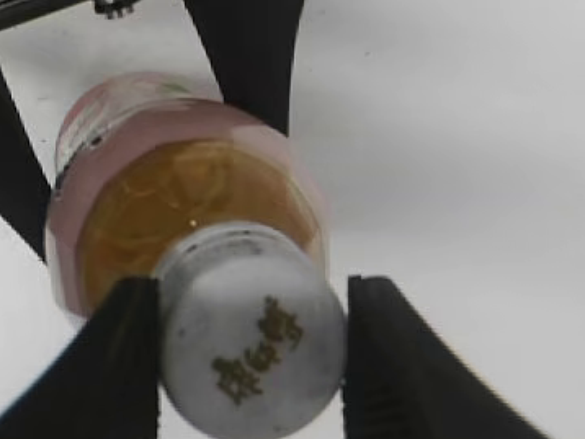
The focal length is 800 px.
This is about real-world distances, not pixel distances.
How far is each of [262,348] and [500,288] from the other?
286 mm

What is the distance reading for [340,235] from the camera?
0.36 meters

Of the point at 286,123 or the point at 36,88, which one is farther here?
the point at 36,88

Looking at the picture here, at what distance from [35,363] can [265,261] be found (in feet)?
0.81

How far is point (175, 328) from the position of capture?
11.7 cm

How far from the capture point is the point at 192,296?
116 millimetres

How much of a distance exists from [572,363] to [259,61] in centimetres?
27.2

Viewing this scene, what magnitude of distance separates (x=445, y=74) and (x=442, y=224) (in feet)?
0.22

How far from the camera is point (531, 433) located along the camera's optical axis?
8.2 cm

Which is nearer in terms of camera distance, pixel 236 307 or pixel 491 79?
pixel 236 307

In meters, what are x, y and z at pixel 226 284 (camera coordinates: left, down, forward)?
(0.010, 0.009, 0.116)

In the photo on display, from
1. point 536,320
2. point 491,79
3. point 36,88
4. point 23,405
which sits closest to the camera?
point 23,405

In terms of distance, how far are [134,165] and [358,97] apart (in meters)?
0.20

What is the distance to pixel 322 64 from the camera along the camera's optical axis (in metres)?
0.34

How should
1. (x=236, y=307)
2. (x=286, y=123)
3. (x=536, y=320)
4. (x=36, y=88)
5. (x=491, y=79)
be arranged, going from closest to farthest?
(x=236, y=307)
(x=286, y=123)
(x=36, y=88)
(x=491, y=79)
(x=536, y=320)

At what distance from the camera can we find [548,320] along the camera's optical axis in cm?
39.5

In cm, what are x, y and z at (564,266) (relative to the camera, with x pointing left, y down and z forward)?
(-13.0, 2.2, 39.1)

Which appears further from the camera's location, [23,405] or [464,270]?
[464,270]

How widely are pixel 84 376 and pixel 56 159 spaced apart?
233 mm

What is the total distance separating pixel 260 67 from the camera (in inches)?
7.98

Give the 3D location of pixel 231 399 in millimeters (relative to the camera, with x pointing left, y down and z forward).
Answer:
(9, 26, 119)

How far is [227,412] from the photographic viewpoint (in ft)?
0.39

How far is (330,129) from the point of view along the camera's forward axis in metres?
0.34
